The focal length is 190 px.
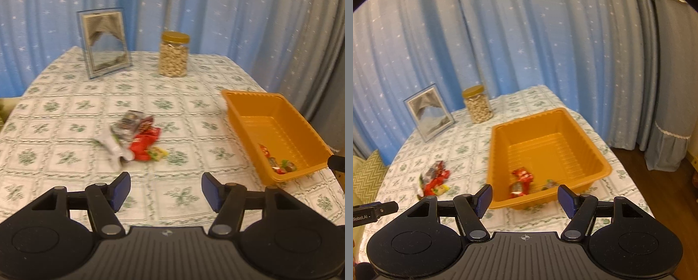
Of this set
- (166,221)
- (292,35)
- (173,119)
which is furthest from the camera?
(292,35)

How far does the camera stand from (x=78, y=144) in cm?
34.7

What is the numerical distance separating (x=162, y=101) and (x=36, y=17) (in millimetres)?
774

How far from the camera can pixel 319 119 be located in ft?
3.574

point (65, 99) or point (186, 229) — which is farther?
point (65, 99)

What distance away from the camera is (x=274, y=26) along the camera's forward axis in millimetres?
783

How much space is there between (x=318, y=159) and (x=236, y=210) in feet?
1.354

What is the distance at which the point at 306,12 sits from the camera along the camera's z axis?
0.762m

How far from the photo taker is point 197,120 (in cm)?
44.6

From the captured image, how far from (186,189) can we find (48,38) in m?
0.913

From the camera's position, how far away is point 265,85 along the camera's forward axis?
3.320ft

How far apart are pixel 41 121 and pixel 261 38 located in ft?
3.642

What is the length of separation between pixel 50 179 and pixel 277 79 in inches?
53.68

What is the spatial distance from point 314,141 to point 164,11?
0.758m

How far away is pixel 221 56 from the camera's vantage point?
85.1 cm

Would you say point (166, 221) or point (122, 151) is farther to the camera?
point (122, 151)

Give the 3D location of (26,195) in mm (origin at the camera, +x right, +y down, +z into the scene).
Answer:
(-251, 100, 245)

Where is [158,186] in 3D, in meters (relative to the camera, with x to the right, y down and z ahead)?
(-0.022, 0.078, 0.306)

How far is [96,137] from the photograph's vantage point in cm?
37.1

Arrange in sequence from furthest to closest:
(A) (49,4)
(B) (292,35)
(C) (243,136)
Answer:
(B) (292,35) > (A) (49,4) > (C) (243,136)

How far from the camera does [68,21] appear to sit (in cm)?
63.4

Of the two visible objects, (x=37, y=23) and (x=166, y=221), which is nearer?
(x=166, y=221)

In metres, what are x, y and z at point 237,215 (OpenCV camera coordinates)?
(0.027, 0.032, 0.071)
